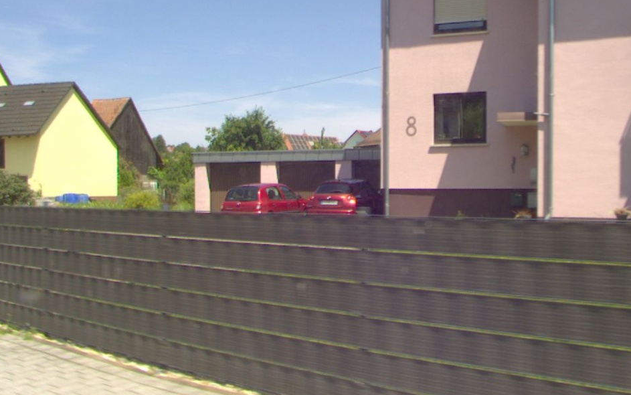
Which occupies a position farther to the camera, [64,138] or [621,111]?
[64,138]

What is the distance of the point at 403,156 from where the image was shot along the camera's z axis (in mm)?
17863

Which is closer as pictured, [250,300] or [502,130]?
[250,300]

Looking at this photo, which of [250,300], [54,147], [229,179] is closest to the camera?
[250,300]

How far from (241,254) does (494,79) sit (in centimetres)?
1355

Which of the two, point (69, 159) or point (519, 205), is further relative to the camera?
point (69, 159)

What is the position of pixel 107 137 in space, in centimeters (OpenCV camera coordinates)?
(-1230, -343, 4014)

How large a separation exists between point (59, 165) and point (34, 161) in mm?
1326

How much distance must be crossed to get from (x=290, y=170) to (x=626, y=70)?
13919 mm

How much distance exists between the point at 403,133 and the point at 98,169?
86.4 feet

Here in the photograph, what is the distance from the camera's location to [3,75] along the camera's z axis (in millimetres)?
43062

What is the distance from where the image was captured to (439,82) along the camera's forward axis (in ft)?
57.2

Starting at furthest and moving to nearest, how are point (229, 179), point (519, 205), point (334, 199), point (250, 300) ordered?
point (229, 179)
point (334, 199)
point (519, 205)
point (250, 300)

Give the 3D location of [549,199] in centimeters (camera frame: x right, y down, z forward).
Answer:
(540, 5, 1478)

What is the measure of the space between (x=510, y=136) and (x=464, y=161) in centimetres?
134

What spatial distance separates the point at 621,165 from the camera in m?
14.2

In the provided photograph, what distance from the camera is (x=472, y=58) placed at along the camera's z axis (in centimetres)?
1705

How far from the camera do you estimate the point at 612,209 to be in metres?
14.3

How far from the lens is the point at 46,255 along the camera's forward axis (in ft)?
22.2

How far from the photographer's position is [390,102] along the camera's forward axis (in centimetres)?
1796

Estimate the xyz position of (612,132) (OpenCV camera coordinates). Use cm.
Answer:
(664, -139, 1423)

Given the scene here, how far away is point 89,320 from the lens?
6.22 meters

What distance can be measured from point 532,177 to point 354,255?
13.4 m
